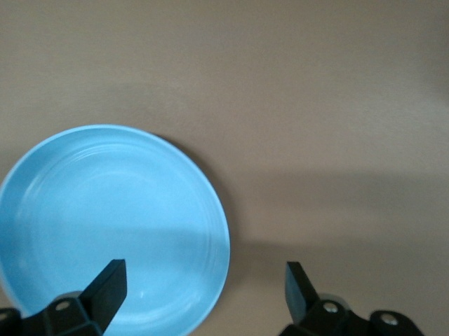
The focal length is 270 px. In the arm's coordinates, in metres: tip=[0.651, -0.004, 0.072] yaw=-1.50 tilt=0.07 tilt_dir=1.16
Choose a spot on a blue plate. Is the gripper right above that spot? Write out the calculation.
Blue plate: pixel (112, 224)
Going straight down, the gripper lands at: (216, 235)
Gap right in the picture ≈ -0.093 m
Gap up in the picture ≈ 0.007 m
Picture right, in the arm's axes = (cos(yaw), sin(yaw)) = (cos(-1.50), sin(-1.50)) = (0.071, -0.997)
Picture up, in the arm's axes = (-sin(yaw), cos(yaw)) = (0.997, 0.071)
Move = gap right × picture right + gap up × picture up = -0.093 × (0.071, -0.997) + 0.007 × (0.997, 0.071) = (0.000, 0.093) m
Target = tip + move = (0.651, -0.004) + (0.000, 0.093) = (0.651, 0.089) m
Distance to move = √(0.000² + 0.093²) = 0.093 m
Lined up (within 0.02 m)? 0.093 ≥ 0.02, so no
